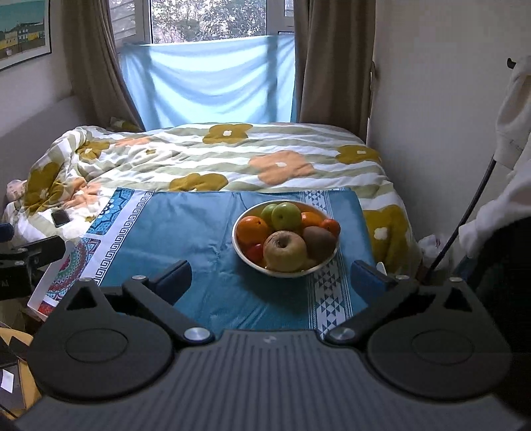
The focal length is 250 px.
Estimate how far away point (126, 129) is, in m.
1.640
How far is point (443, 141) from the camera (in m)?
0.786
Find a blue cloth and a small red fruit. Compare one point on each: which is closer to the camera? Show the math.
Blue cloth: at (190, 226), depth ≈ 52.5 cm
Small red fruit: at (331, 225), depth ≈ 43.6 cm
Compare the depths: 43.6 < 52.5
Closer to the camera: small red fruit
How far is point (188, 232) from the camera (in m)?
0.510
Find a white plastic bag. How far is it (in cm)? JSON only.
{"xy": [432, 244], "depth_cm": 80.7}
